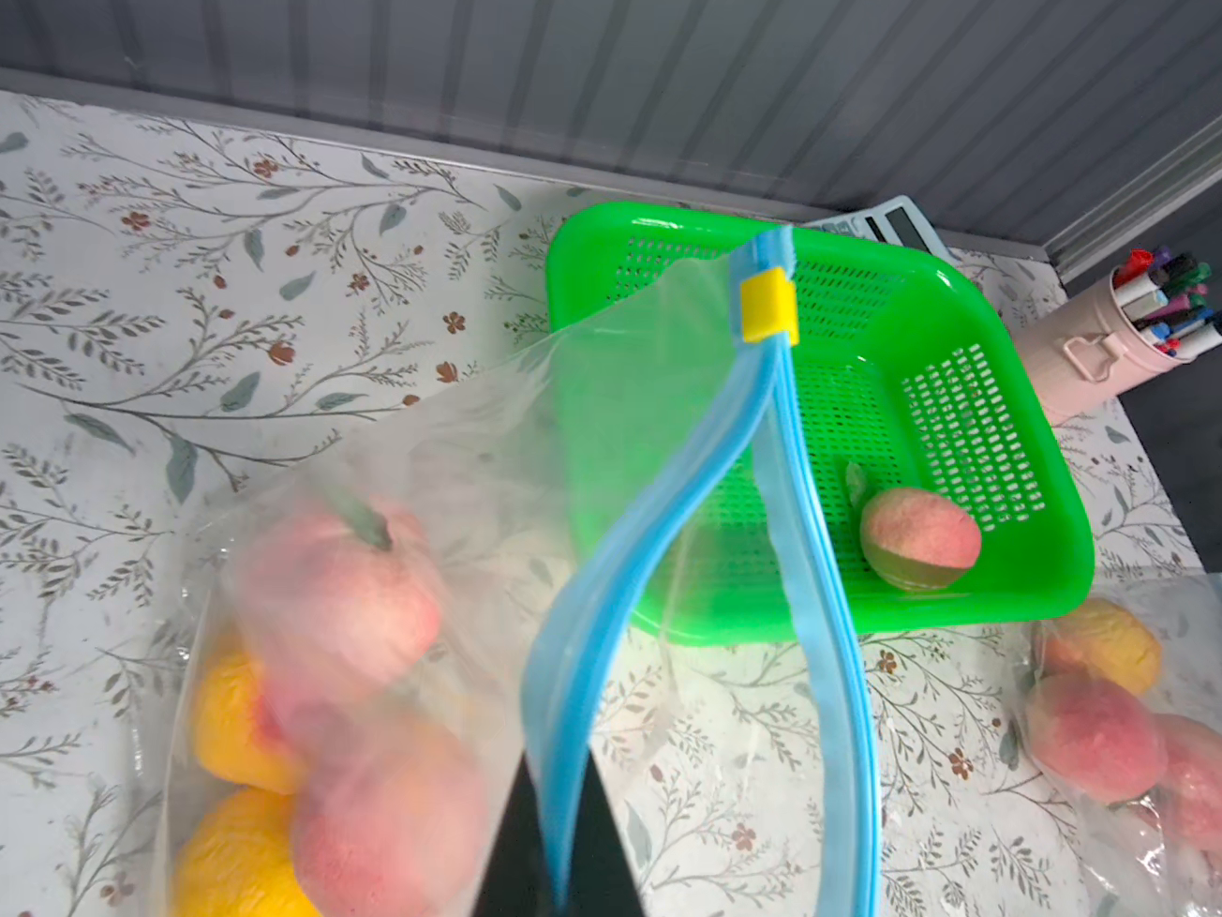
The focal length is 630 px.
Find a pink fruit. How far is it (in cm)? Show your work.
Position in the image: (1092, 731)
Edge pixels: (1069, 785), (1120, 687)
Size in pixels = √((1120 − 1069)² + (785 − 687)²) = 110 px
Real size ≈ 7.1 cm
Distance from the camera = focal length × real size / size in pixels = 630 × 7.1 / 110 = 40.7 cm
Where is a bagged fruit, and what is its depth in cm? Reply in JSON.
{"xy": [1167, 728], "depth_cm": 43.9}
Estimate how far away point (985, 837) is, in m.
0.423
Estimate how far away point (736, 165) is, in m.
0.602
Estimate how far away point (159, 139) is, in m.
0.442
